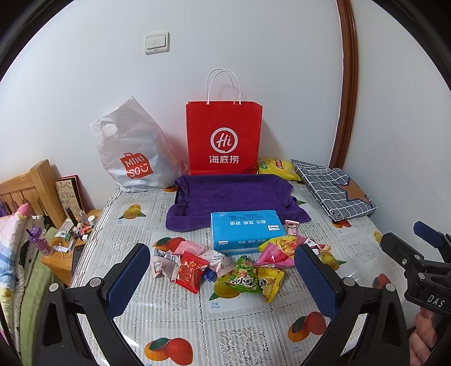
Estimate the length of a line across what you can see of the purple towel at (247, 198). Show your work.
Actual size: about 33.9 cm
Edges: (172, 204), (291, 195)
Size in the image = sqrt((291 - 172)^2 + (204 - 195)^2) = 119 px
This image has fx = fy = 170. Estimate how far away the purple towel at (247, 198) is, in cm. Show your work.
Depth = focal length * actual size / size in the image = 170 * 33.9 / 119 = 48.4 cm
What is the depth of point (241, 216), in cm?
37.6
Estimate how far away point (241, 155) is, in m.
0.55
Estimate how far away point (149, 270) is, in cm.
31.8
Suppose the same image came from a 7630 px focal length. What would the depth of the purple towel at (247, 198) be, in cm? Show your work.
Depth = focal length * actual size / size in the image = 7630 * 33.9 / 119 = 2173.6 cm
